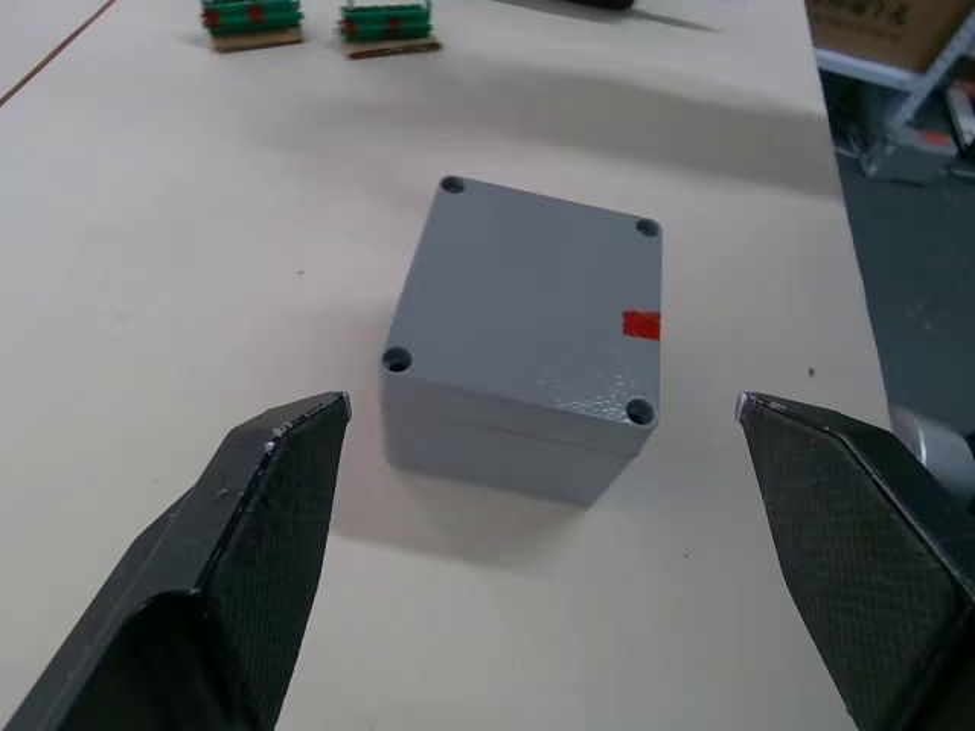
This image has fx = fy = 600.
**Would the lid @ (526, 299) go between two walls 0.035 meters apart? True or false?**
False

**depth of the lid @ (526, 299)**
164 millimeters

